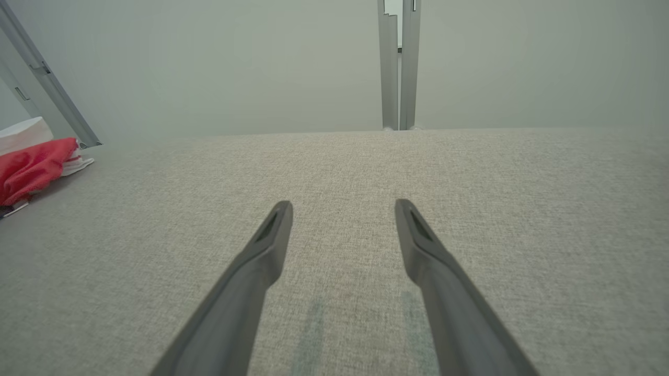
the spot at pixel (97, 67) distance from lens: 68 cm
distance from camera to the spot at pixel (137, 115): 75 cm
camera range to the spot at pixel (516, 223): 16 cm
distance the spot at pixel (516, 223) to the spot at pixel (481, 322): 13 cm
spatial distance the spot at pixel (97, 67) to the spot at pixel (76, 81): 12 cm
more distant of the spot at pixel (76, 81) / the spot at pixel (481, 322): the spot at pixel (76, 81)
